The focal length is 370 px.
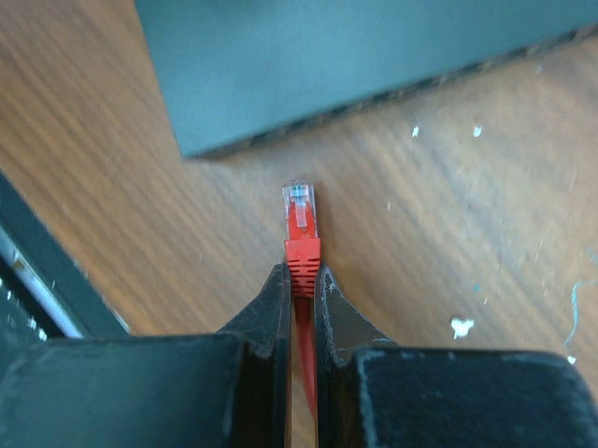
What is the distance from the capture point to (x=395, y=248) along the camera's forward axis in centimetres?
14.6

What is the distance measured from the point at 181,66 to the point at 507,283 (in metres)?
0.144

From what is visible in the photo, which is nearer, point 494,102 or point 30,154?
point 494,102

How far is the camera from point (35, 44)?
0.160 metres

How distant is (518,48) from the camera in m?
0.109

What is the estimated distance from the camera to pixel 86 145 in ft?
0.534

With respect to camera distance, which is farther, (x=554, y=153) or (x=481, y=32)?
(x=554, y=153)

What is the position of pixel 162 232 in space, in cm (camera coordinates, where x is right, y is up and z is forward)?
(-6.4, -0.1, 16.2)

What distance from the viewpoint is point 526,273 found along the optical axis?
139 mm

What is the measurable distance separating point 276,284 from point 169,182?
0.236ft

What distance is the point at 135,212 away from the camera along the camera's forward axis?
163mm

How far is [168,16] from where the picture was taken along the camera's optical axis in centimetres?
12.4

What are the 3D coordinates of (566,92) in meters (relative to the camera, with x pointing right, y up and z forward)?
(0.093, 0.049, 0.129)

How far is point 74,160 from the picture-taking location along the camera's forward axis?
165mm

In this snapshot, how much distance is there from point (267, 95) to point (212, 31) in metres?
0.029

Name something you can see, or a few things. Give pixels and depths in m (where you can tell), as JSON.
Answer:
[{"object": "clear-tipped red plug", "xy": [299, 224]}, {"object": "thin matte-black rectangular switch", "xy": [355, 56], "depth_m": 0.116}]

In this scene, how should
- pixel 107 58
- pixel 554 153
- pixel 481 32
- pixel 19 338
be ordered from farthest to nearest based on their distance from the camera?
pixel 19 338, pixel 107 58, pixel 554 153, pixel 481 32

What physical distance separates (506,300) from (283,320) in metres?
0.097
